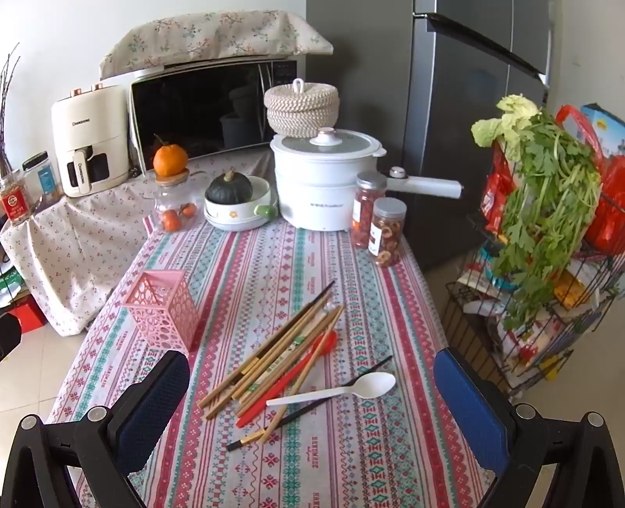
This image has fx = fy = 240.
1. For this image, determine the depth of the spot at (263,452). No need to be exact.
0.27 meters
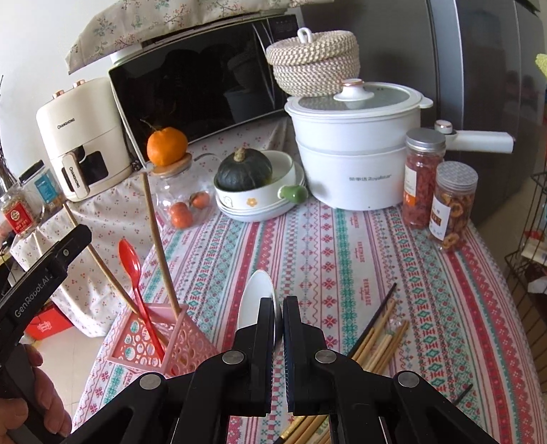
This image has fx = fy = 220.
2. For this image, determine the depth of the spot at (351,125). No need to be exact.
0.33 meters
